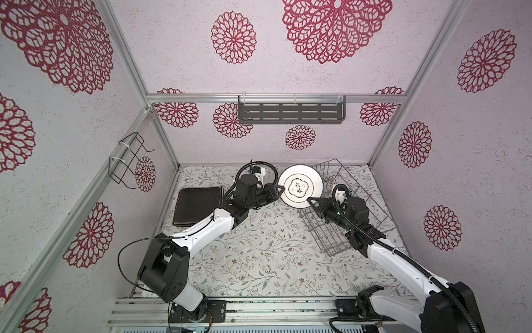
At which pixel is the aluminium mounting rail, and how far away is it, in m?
(255, 312), 0.772 m
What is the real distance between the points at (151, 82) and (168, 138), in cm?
29.4
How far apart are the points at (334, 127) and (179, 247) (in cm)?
95.7
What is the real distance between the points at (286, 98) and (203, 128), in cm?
45.7
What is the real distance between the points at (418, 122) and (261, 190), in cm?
77.0
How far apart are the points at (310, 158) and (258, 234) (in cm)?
59.0
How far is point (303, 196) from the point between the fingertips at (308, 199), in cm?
2.1
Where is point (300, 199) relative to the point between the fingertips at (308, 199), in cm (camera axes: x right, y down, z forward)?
-2.9, 0.1, 0.5
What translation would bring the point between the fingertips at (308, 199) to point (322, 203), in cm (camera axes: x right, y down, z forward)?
3.8, 1.1, -6.2
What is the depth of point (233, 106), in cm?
98.8
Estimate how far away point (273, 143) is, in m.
1.172
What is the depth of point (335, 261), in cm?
88.4
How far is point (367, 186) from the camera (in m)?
1.143
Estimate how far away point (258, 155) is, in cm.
123.4
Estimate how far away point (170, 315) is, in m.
0.745
